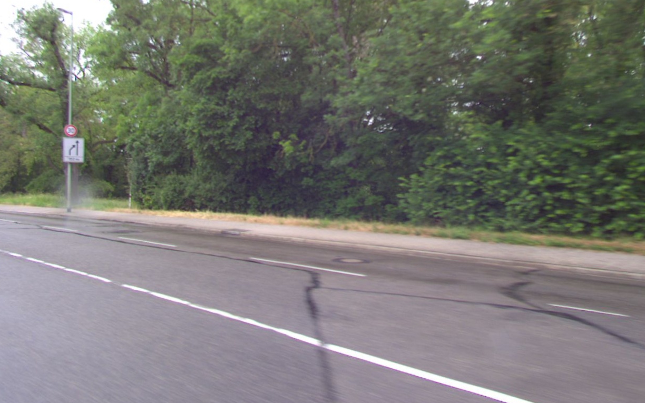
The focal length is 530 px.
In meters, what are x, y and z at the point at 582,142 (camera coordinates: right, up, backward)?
(5.98, 1.32, -12.06)

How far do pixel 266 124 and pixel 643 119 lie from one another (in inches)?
598

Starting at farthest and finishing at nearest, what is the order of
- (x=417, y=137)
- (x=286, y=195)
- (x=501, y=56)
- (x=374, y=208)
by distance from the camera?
(x=286, y=195), (x=374, y=208), (x=417, y=137), (x=501, y=56)

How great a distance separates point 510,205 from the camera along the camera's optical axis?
1342 cm

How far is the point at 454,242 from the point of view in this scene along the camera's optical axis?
42.9 ft

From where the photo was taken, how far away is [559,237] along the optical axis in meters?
12.5

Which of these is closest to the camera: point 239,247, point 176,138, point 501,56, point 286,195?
point 501,56

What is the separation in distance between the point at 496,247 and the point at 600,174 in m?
3.03

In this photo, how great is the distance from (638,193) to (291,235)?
9.11m

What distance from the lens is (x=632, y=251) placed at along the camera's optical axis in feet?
35.6

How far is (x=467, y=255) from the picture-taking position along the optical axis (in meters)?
11.1

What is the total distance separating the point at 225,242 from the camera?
1464cm

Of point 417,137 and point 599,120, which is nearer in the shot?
point 599,120

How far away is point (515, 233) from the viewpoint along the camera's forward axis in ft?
45.5

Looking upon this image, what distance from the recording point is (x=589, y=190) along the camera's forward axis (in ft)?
41.2

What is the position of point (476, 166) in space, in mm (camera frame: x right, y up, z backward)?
(4450, 979, -15178)

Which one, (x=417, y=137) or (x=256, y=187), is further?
(x=256, y=187)

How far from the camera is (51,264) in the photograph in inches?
381

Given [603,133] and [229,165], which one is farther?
[229,165]

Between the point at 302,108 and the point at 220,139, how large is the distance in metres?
4.83

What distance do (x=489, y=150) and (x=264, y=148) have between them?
9.64 metres

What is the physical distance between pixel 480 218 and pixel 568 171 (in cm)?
305

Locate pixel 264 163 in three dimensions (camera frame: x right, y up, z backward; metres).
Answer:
(-2.68, 1.75, -24.39)
